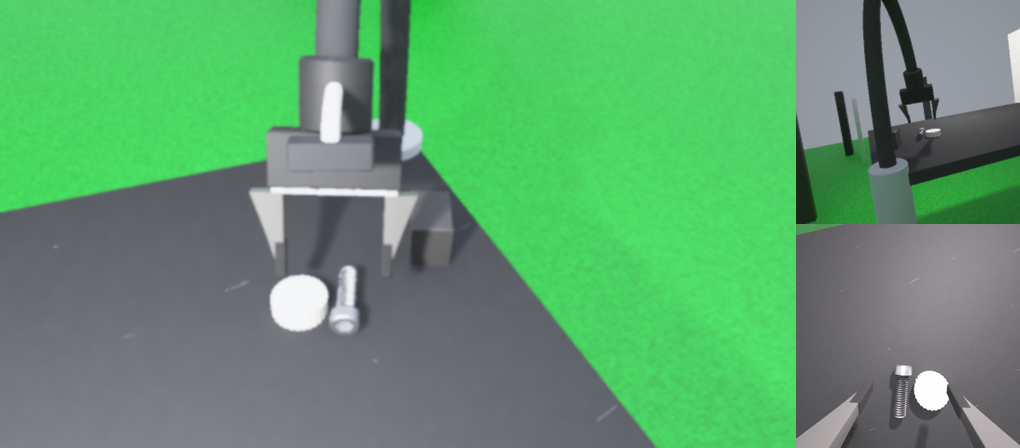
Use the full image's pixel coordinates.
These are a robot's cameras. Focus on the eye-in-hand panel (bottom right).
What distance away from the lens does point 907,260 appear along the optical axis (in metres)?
0.271

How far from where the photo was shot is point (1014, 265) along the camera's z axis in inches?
10.48

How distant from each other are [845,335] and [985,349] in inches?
11.11

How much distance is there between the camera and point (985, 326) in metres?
0.225

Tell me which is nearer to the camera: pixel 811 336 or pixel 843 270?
pixel 811 336

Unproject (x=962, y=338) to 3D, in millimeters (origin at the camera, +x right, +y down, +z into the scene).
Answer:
(111, 4, 219)

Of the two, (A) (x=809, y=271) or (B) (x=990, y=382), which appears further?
(A) (x=809, y=271)

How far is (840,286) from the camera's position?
0.825ft

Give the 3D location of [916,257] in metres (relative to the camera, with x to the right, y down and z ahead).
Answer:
(0.023, -0.200, 0.273)

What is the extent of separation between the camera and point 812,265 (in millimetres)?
267

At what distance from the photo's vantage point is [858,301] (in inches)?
9.49

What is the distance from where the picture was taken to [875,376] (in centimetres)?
20.0

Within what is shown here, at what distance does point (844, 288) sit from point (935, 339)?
9.40 inches

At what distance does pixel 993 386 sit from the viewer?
7.69 inches

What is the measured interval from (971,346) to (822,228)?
2.193 m

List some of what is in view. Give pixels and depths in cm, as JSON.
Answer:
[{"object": "cap", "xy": [930, 390], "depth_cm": 17.5}, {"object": "bolt", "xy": [901, 390], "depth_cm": 17.2}]

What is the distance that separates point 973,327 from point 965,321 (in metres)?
0.021
